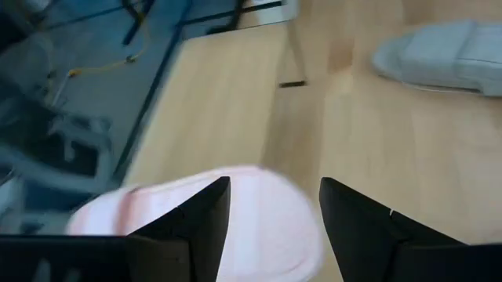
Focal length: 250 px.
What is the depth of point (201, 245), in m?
0.07
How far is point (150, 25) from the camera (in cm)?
262.3
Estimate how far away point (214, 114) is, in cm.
34.9
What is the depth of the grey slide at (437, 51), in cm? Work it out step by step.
Physical span ≈ 9.6 cm
Opposite edges: (437, 24), (437, 85)
Span in pixels = 85 - 24 = 61 px
Distance from the camera = focal length * physical span / span in pixels = 250 * 9.6 / 61 = 39.3 cm
